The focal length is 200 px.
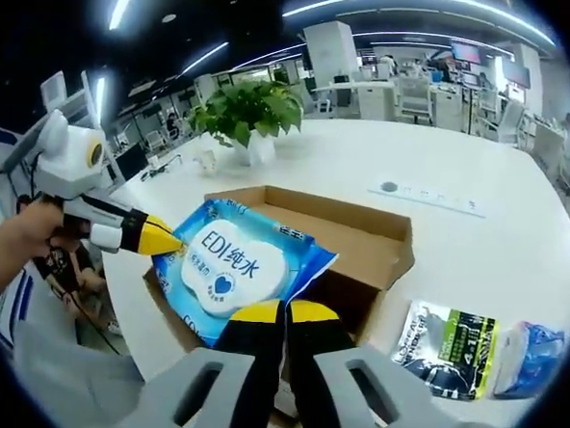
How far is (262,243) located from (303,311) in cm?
7.2

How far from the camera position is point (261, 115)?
0.56 m

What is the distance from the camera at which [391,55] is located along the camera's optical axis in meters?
3.85

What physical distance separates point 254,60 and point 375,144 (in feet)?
19.80

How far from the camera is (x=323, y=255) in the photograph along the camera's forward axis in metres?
0.13

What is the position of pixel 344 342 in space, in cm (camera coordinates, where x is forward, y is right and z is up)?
(6.6, 2.4, -5.1)

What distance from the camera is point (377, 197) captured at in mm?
406

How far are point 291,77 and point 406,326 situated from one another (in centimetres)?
620.1

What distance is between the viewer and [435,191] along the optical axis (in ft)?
1.22

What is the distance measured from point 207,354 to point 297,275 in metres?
0.08

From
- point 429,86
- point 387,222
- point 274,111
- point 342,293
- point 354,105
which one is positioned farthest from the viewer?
point 354,105

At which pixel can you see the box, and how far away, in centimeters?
[359, 237], 30.3 centimeters

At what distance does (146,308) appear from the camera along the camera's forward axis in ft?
0.98

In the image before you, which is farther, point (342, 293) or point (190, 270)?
point (342, 293)

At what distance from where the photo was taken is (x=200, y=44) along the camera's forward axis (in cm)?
343.9

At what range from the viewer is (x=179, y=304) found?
143mm

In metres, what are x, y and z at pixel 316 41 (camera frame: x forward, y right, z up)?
(3.860, 0.839, 4.510)

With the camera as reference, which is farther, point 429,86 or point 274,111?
point 429,86

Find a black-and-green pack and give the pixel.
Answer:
(448, 349)

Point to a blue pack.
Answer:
[527, 358]
